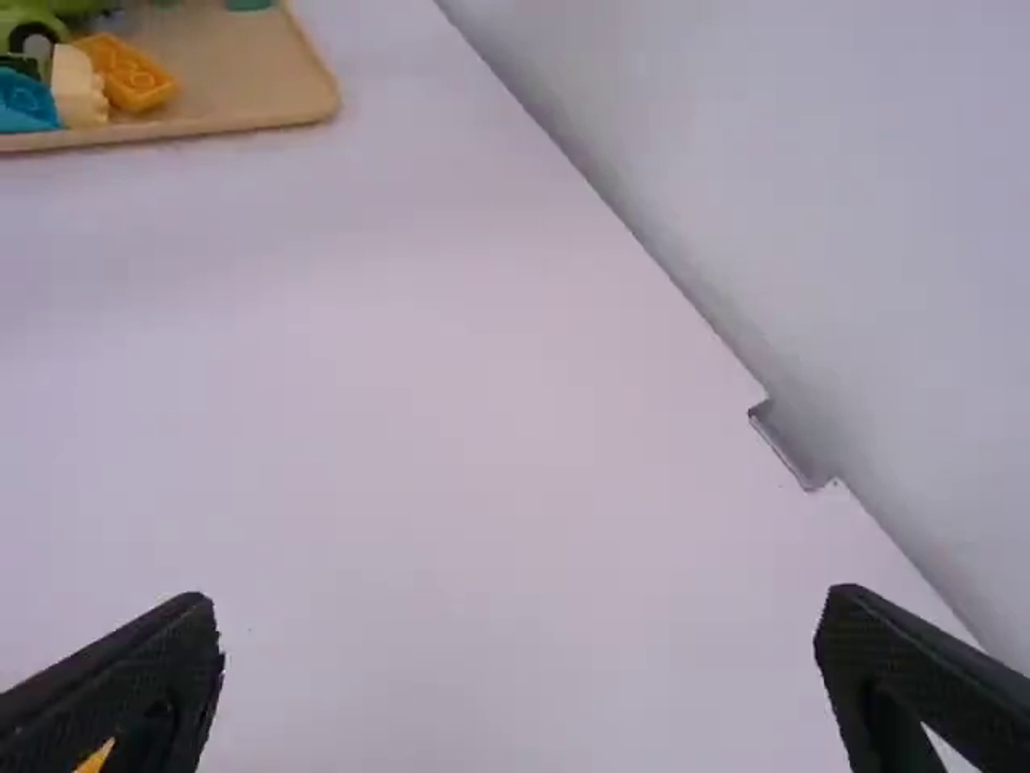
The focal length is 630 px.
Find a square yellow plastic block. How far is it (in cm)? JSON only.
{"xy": [137, 84], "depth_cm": 39.9}
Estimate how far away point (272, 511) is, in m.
0.30
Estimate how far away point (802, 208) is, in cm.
40.1
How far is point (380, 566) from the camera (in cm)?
29.9
